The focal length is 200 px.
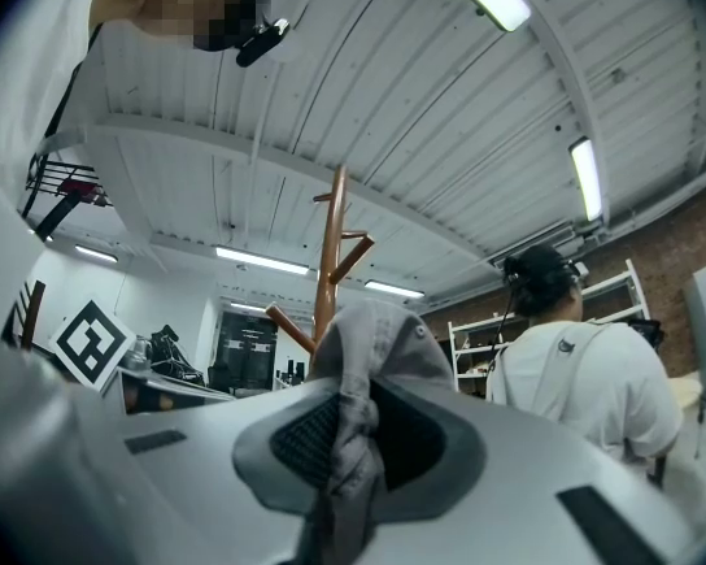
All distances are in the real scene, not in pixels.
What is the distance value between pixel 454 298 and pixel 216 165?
4330mm

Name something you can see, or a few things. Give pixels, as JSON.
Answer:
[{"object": "grey cloth", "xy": [377, 339]}]

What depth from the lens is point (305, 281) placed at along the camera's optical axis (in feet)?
12.173

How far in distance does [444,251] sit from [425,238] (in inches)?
18.61

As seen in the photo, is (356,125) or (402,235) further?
(402,235)

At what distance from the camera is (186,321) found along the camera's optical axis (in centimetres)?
315.9

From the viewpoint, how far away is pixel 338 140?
136.5 cm

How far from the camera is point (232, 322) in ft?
12.763

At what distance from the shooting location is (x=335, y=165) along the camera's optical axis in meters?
1.589

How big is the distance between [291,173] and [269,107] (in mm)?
544

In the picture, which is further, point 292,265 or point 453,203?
point 292,265

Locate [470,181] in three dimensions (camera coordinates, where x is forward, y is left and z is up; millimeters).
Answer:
(1597, -1143, 993)

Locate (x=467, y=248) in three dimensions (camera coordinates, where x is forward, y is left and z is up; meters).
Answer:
(2.409, -1.569, 0.458)

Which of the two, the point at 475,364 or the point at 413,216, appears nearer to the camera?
the point at 413,216

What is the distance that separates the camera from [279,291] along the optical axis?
13.866ft

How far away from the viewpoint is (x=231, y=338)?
149.12 inches

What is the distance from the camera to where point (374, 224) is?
2288 mm

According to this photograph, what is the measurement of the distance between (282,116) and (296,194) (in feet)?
2.653
